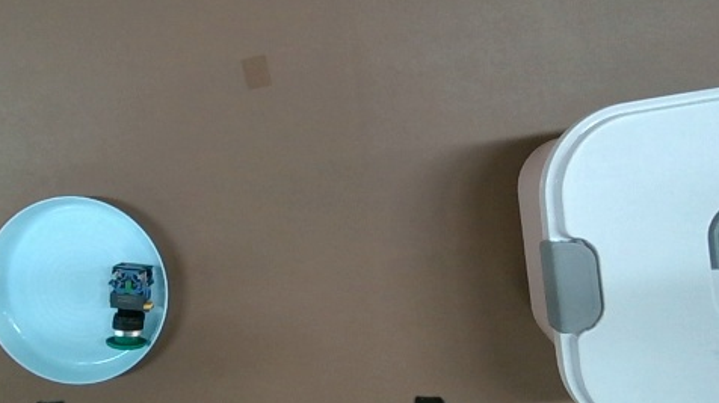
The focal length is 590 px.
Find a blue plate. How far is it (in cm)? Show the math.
Pixel: (27, 304)
Edges: (74, 196), (74, 384)
Apparent span = 384 − 196 = 188 px
Actual span ≈ 18.4 cm
Distance = focal length × actual span ÷ apparent span = 590 × 18.4 ÷ 188 = 57.7 cm
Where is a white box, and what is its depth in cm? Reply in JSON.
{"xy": [653, 257], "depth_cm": 39.4}
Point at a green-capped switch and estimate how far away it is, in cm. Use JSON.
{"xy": [132, 301], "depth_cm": 54.7}
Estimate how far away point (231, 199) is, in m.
0.567
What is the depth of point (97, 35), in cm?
56.3
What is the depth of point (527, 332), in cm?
55.9
